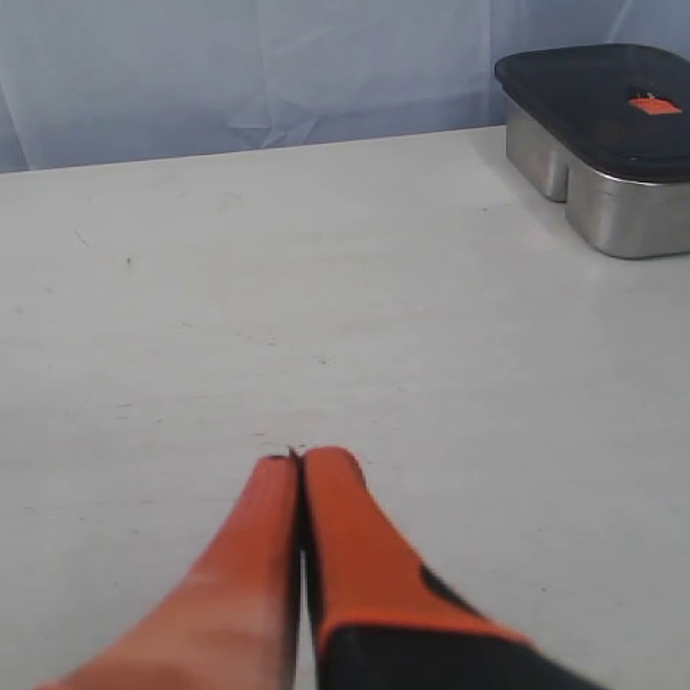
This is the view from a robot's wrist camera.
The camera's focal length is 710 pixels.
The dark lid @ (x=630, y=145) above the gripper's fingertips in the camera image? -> yes
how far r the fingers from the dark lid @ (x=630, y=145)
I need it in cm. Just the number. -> 41.3
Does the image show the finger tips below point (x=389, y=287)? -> yes
